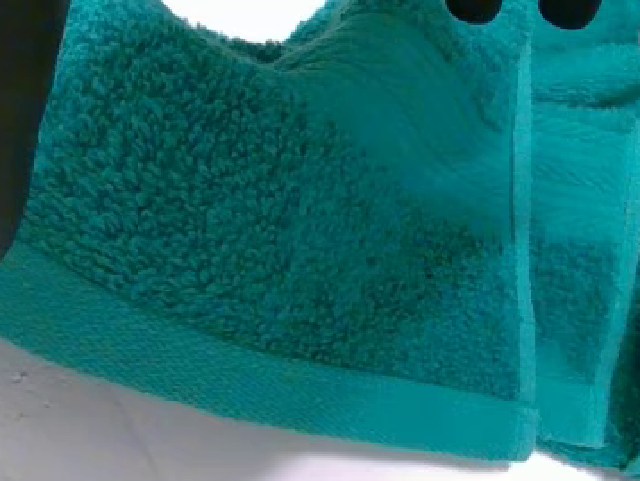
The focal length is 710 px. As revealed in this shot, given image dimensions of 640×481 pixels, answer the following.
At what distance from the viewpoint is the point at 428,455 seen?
0.193 m

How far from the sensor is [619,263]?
22.3 cm

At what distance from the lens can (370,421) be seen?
0.596 ft

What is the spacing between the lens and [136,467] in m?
0.149

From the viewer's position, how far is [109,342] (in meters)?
0.152

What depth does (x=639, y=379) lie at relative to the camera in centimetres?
21.9

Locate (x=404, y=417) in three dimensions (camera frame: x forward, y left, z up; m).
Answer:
(0.186, -0.023, -0.047)

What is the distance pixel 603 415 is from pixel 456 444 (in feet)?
0.179

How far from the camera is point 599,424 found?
0.698 feet

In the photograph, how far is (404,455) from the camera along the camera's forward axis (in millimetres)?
188

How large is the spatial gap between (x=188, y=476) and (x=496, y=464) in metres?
0.098

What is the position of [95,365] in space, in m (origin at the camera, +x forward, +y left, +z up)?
(0.151, 0.047, -0.026)

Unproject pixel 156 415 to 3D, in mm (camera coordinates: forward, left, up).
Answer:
(158, 36, -39)

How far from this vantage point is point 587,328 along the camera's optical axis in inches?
8.69
